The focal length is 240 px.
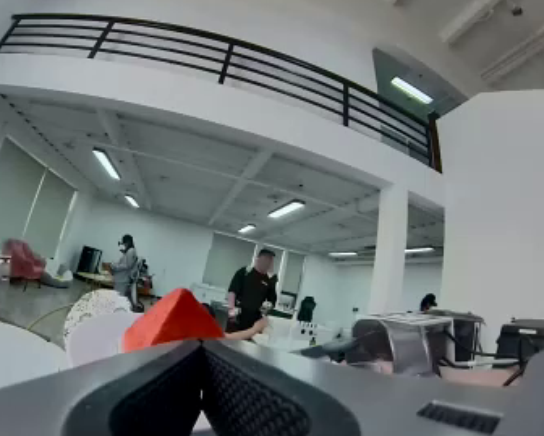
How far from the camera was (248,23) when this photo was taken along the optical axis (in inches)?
107.11

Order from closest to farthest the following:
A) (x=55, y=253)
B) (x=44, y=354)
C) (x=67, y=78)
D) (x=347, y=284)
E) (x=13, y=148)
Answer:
1. (x=44, y=354)
2. (x=67, y=78)
3. (x=13, y=148)
4. (x=55, y=253)
5. (x=347, y=284)

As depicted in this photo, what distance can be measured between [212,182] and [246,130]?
2.248m

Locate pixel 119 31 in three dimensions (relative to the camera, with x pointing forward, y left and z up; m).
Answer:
(2.050, 1.603, 2.213)

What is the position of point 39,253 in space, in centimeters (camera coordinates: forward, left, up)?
(381.3, 506.1, -81.0)

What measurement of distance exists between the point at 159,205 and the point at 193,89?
4666 millimetres

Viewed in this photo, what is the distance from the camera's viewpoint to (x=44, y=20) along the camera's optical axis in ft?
5.588

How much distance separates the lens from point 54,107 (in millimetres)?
2201

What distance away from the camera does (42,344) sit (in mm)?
482

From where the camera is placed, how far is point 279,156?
3.107m

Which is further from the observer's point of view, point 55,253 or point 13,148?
point 55,253

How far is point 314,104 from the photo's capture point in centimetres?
278.0

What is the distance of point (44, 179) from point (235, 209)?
432.2 cm

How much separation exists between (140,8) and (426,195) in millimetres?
4235

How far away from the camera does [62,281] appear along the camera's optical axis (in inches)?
149.60

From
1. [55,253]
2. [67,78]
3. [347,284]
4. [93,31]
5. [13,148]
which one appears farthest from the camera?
[347,284]

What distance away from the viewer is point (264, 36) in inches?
108.86

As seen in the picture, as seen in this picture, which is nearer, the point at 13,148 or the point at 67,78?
the point at 67,78

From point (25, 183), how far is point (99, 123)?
88.21 inches

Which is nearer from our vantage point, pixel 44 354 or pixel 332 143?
pixel 44 354

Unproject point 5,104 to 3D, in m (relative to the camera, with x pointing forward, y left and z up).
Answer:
(1.943, 3.572, 1.704)

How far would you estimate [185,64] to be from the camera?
2.260 metres

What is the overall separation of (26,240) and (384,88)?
7761 mm
